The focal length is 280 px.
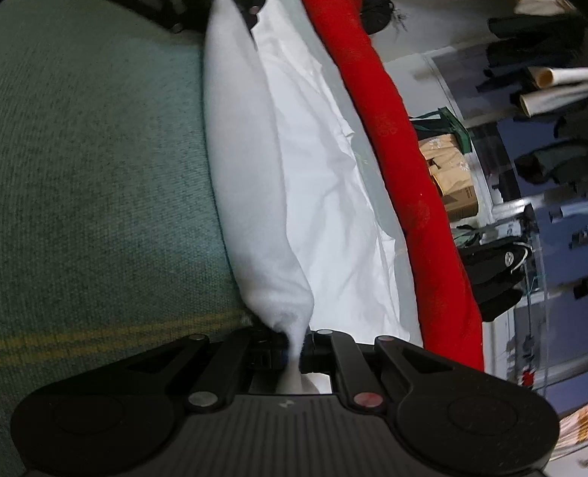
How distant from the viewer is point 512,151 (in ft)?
6.08

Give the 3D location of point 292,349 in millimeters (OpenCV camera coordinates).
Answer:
(0, 40, 96)

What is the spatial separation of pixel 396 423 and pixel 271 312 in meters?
0.06

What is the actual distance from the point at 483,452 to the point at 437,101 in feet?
9.27

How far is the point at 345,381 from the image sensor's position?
6.1 centimetres

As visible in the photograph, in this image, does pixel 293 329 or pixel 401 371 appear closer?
pixel 401 371

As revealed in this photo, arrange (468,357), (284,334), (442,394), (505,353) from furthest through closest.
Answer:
(505,353), (468,357), (284,334), (442,394)

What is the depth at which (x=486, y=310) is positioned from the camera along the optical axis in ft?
5.32

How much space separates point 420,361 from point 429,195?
58.1 centimetres

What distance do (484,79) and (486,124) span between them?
0.47 metres

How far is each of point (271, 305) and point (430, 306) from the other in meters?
0.58

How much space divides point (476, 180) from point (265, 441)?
2.63 m

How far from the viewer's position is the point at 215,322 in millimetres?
102

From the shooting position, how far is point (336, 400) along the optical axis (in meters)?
0.05

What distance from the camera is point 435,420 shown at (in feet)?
0.14

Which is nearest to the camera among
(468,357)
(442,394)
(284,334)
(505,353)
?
(442,394)

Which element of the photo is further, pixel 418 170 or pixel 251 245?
pixel 418 170

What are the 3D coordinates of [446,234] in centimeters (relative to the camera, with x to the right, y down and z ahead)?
(35.1, -1.4, 57.6)

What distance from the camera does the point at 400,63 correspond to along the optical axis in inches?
89.38

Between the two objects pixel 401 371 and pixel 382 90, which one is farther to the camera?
pixel 382 90

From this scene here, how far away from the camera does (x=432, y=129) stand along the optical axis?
161.3 cm

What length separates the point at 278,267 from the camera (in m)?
0.11

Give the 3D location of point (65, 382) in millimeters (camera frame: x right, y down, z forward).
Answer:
(-57, 35, 45)
